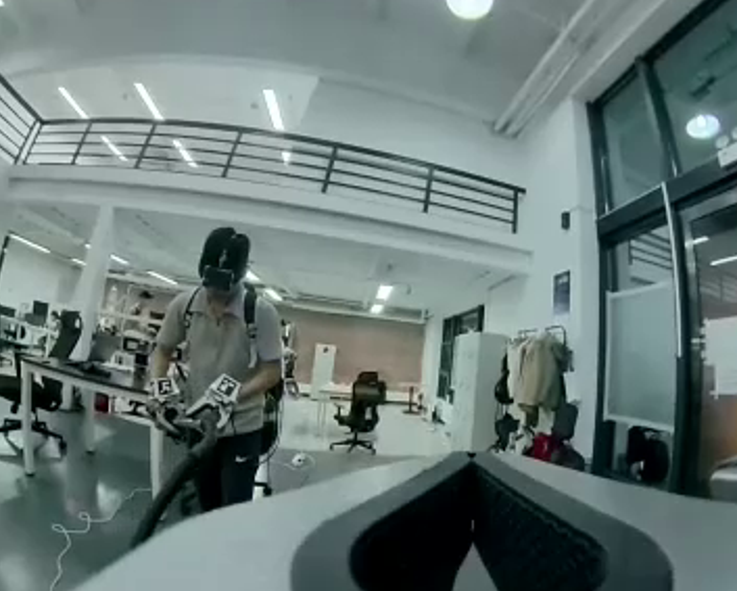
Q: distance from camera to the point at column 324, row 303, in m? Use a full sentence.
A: The point at column 324, row 303 sits 7.457m from the camera.
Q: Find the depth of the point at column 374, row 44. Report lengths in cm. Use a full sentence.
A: The camera is separated from the point at column 374, row 44 by 400.3cm.
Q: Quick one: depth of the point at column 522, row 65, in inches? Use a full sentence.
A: From the viewpoint of this photo, the point at column 522, row 65 is 141.0in away.
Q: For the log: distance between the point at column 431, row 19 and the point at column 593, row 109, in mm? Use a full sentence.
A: As the crow flies, the point at column 431, row 19 to the point at column 593, row 109 is 2493mm.
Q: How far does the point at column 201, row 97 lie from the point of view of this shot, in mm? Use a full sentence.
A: From the lens, the point at column 201, row 97 is about 5951mm away.
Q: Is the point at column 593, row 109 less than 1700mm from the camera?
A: No
